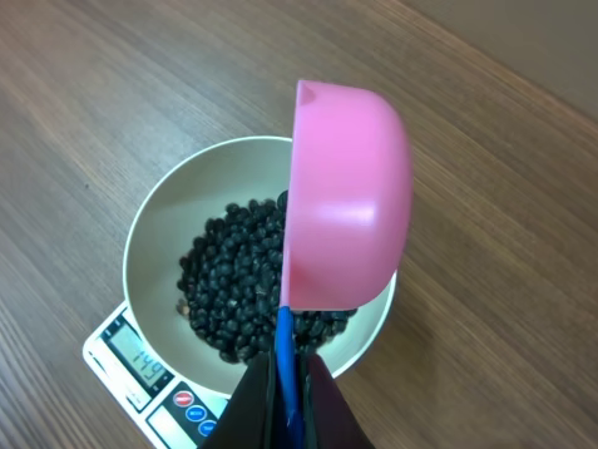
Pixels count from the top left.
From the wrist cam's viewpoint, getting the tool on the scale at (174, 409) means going down.
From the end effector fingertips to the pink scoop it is 4.4 centimetres.
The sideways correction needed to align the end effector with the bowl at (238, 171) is 3.8 centimetres left.
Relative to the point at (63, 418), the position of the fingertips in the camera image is higher.
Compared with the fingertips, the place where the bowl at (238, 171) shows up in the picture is higher.
